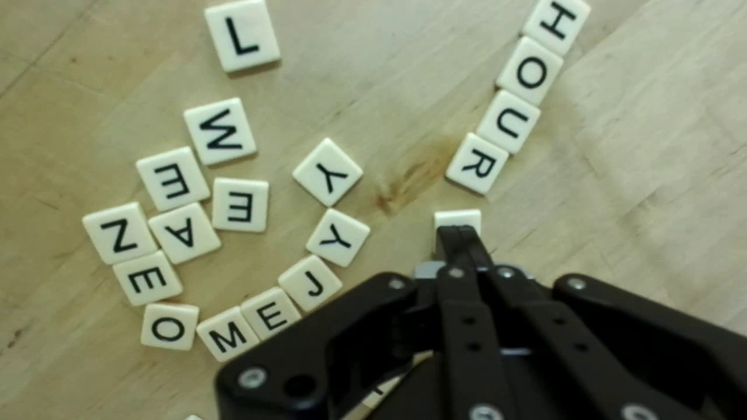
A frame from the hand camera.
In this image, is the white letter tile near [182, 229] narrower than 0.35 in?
no
